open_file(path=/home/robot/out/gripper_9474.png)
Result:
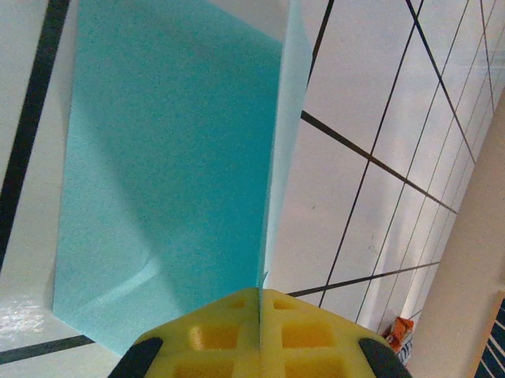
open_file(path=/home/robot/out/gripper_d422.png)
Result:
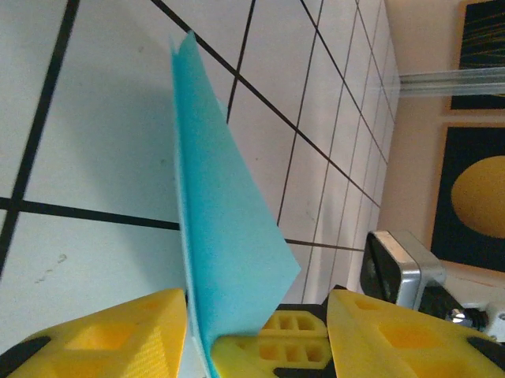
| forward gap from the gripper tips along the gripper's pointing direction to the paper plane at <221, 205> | 5.6 cm |
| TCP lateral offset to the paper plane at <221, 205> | 1.5 cm to the left |
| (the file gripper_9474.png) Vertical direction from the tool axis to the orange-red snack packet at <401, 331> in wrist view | Down |
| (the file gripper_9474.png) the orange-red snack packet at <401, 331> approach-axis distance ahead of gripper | 22.7 cm |
